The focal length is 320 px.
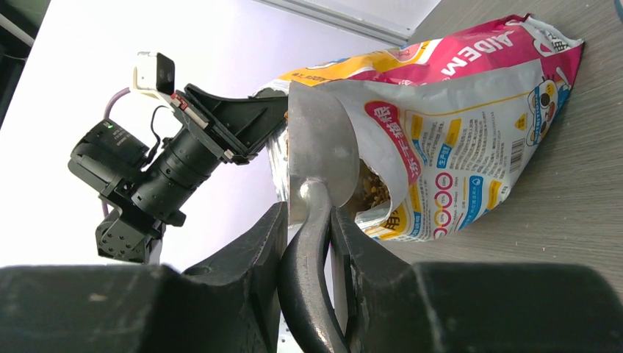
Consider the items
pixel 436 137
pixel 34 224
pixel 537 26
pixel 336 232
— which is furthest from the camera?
pixel 34 224

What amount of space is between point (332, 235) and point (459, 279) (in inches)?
3.57

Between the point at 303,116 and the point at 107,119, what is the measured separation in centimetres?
28.1

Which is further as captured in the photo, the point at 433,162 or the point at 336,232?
the point at 433,162

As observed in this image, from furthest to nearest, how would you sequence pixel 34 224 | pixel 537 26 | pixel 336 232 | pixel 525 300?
pixel 34 224, pixel 537 26, pixel 336 232, pixel 525 300

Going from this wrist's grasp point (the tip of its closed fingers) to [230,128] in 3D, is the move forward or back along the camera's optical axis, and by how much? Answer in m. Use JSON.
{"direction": "forward", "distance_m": 0.190}

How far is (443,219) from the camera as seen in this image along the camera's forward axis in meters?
0.30

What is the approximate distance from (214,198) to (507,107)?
0.70m

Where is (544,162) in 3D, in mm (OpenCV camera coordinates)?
(247, -16, 337)

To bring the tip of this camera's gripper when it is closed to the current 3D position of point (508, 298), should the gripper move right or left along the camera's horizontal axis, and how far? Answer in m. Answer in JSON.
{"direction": "right", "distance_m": 0.023}

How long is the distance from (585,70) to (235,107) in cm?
36.1

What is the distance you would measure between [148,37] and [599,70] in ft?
2.95

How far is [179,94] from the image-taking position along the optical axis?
32.3 centimetres

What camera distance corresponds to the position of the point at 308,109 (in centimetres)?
17.0

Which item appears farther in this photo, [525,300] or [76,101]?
[76,101]

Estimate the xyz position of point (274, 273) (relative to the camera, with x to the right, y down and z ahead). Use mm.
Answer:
(-13, 32, 105)

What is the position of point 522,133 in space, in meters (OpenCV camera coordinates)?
(0.192, -0.040, 0.290)

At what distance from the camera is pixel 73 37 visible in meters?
0.72

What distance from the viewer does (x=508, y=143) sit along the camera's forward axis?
11.22 inches

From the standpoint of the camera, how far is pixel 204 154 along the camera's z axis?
33.9 cm

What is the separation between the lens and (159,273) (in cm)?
3.5

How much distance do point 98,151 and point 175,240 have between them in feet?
1.73

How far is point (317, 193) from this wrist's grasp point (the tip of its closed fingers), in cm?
1.1

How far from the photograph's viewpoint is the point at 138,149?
0.34 metres

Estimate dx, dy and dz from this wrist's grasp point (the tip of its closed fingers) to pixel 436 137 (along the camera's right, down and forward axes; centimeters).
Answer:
(10.9, -5.1, 12.3)

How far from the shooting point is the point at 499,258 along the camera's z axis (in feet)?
1.20

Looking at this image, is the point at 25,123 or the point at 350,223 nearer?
the point at 350,223
